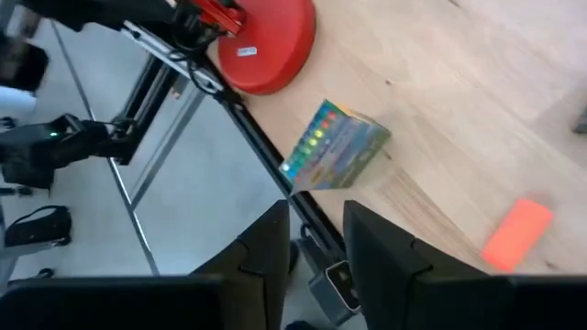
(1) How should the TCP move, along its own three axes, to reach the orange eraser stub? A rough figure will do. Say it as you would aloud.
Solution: Right by sixteen centimetres; down by six centimetres; forward by nine centimetres
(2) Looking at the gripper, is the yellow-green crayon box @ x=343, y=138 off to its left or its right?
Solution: Right
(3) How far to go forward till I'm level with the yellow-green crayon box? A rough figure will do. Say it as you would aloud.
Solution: Twelve centimetres
